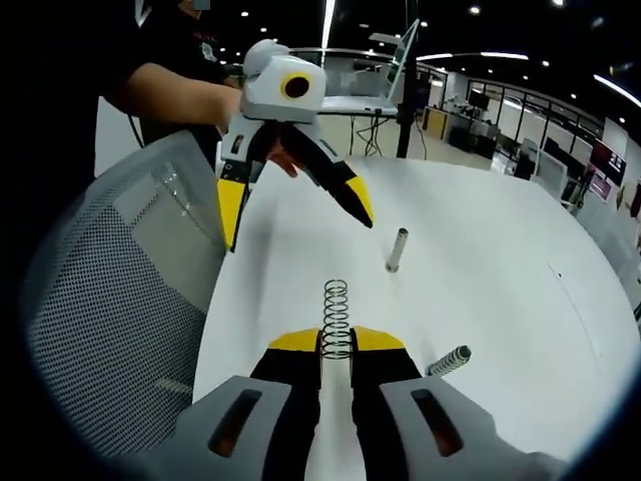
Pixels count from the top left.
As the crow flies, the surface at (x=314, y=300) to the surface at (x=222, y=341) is 10.6 cm.
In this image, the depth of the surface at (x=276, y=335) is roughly 18.2 cm.
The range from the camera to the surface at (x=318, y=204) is 36.0 cm.
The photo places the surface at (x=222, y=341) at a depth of 17.0 cm.
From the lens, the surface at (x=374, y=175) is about 46.7 cm away.
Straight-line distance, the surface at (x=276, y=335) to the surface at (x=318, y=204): 23.3 cm.
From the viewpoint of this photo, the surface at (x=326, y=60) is 413.8 cm away.
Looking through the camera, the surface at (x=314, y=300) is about 21.6 cm away.
